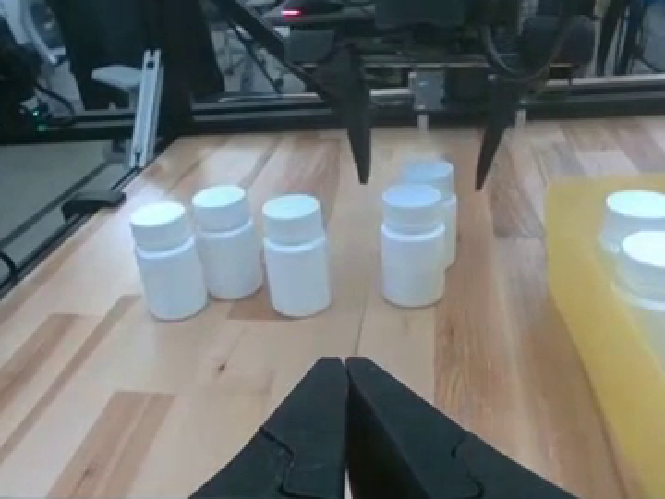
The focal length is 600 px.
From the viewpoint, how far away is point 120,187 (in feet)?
2.046

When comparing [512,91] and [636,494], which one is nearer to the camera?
[636,494]

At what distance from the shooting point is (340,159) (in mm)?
638

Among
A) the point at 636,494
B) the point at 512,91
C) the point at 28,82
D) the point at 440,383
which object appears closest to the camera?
the point at 636,494

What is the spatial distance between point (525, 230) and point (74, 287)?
0.347m

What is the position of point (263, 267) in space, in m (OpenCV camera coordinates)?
(-0.052, 0.013, 0.443)

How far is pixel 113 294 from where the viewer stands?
426mm

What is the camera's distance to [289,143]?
0.702 m

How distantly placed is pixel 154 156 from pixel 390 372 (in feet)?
1.573

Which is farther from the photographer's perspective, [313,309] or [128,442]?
[313,309]

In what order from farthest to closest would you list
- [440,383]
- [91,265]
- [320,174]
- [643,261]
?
[320,174] > [91,265] > [440,383] > [643,261]

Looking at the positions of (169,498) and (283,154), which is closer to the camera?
(169,498)

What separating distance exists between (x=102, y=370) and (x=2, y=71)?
0.592 meters

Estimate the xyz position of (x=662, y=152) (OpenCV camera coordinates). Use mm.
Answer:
(308, -90, 587)

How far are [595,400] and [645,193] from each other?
119 millimetres

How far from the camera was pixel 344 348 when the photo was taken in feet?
1.159

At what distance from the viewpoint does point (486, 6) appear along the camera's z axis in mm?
341

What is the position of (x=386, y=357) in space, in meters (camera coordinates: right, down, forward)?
(0.030, 0.062, 0.344)

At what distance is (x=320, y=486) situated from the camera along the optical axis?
0.197 ft

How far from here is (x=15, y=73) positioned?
77.1cm

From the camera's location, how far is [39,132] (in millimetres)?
800

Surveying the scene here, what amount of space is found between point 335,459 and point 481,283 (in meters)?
0.353

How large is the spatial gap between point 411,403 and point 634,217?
0.911ft
